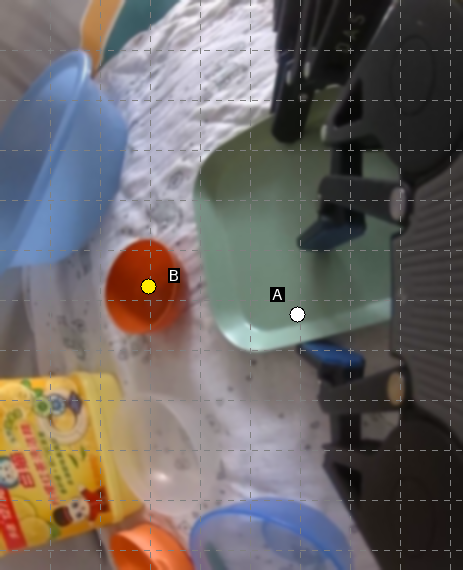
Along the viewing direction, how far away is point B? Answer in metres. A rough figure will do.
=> 0.24 m
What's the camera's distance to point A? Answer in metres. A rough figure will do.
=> 0.18 m
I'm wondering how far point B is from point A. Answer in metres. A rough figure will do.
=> 0.12 m
